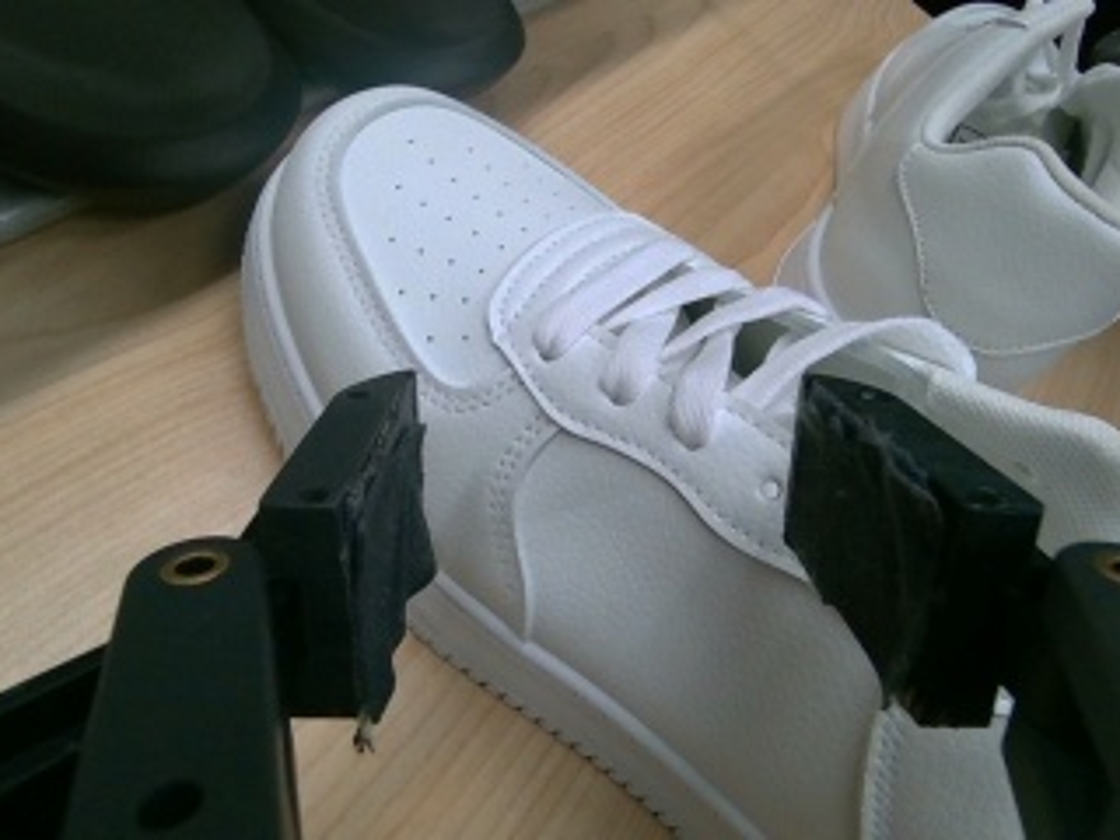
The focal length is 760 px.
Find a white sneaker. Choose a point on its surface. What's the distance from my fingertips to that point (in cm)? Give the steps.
Where the fingertips would meet: at (600, 433), depth ≈ 11.2 cm
White sneaker: at (446, 264), depth ≈ 16.4 cm
Forward = object depth − fingertip depth = 16.4 − 11.2 = 5.2 cm
Right of the fingertips ≈ -2.8 cm
Down from the fingertips ≈ -3.6 cm
Total distance = √(forward² + right² + down²) = √(5.2² + (-2.8)² + (-3.6)²) = 6.9 cm
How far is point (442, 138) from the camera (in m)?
0.184
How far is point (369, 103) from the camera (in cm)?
18.3
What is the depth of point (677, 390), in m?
0.138
